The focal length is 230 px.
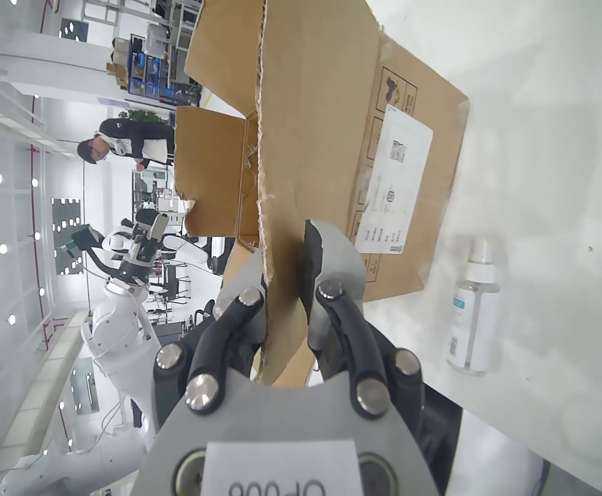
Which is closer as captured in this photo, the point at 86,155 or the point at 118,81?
the point at 86,155

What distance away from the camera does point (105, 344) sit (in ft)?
1.32

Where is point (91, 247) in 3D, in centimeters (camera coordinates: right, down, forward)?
(-37.1, 1.6, 39.7)

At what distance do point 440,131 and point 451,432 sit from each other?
71.7 cm

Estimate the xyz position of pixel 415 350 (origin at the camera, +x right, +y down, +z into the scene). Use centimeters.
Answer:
(16.6, 15.3, 29.9)

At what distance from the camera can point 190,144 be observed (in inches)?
15.40

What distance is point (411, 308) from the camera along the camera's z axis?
1.004ft

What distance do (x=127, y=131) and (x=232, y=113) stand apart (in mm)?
1367

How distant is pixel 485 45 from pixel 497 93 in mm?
60

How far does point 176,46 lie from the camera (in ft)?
13.08

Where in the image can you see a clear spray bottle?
(472,310)

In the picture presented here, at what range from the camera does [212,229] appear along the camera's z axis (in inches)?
17.29

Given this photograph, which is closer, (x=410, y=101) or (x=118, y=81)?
(x=410, y=101)

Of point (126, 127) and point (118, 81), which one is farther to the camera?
point (118, 81)

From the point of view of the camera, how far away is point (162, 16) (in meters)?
3.97

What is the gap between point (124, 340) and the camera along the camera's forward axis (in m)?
0.42

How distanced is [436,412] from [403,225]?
684 millimetres

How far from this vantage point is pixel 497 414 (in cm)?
21.6
